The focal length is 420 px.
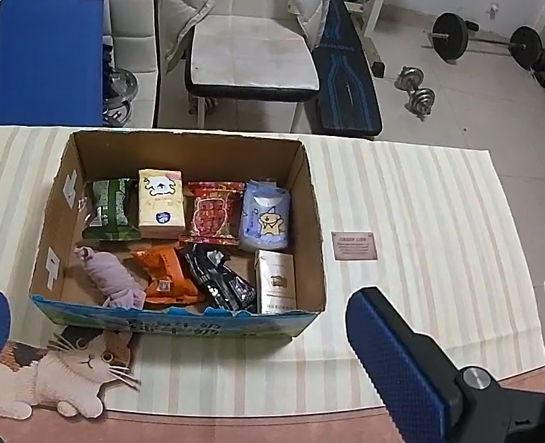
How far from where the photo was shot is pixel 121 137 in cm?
52.6

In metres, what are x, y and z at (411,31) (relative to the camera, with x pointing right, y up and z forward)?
(0.927, 1.122, 2.290)

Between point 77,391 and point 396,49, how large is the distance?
228.2 centimetres

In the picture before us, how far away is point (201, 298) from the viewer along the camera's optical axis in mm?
524

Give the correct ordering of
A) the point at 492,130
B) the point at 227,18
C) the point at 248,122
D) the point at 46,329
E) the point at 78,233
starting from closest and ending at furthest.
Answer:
the point at 46,329, the point at 78,233, the point at 227,18, the point at 248,122, the point at 492,130

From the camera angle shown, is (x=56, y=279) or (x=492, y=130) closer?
(x=56, y=279)

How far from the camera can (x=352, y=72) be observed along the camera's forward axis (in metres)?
1.72

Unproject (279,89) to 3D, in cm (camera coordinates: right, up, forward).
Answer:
(2.9, 39.8, 121.4)

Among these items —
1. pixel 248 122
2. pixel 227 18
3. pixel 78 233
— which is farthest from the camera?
pixel 248 122

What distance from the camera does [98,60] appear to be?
0.92 m

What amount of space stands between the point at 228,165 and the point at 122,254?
0.646ft

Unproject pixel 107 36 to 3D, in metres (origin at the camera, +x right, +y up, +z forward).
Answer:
(-0.457, 0.528, 1.024)

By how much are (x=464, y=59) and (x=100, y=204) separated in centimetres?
249.7

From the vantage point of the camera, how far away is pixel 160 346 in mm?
499

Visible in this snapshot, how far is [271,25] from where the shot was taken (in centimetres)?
136.0

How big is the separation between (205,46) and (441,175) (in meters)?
0.88

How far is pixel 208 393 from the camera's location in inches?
19.09

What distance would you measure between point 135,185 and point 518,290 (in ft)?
2.26

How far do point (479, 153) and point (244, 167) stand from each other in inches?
20.88

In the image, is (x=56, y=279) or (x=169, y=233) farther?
(x=169, y=233)

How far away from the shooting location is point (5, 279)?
0.49 metres

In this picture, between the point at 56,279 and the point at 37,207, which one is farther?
the point at 37,207

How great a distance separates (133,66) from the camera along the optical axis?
3.629 ft
